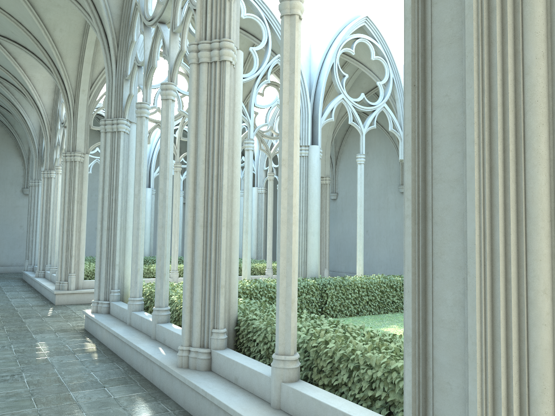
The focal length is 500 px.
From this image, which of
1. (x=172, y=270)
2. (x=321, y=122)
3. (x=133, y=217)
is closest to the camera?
(x=133, y=217)

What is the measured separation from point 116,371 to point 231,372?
7.93ft

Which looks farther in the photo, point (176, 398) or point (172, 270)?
point (172, 270)

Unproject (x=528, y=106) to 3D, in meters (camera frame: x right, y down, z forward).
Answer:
(1.21, -0.49, 2.41)

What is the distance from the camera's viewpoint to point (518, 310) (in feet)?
7.84

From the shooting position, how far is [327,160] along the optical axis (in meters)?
18.1

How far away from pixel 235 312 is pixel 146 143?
154 inches

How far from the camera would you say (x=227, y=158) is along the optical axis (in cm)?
566

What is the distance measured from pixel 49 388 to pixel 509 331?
17.8 feet

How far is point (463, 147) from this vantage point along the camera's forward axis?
2.58m

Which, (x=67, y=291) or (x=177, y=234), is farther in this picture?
(x=177, y=234)

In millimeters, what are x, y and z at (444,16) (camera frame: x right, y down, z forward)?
(910, -1050, 2742)

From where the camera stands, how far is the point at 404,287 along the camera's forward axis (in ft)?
9.51

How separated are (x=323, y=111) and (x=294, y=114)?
8.34 m

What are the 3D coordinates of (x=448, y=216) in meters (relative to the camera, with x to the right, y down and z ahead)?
(0.90, 0.04, 2.66)

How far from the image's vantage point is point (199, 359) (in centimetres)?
550

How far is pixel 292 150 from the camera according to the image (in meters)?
4.44

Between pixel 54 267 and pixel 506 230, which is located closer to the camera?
pixel 506 230

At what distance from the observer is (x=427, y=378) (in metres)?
2.72

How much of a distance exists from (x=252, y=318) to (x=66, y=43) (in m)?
10.5

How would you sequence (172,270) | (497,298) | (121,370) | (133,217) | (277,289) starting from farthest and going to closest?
(172,270) → (133,217) → (121,370) → (277,289) → (497,298)

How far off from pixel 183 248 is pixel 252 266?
12.4m

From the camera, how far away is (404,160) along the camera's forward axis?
293 centimetres
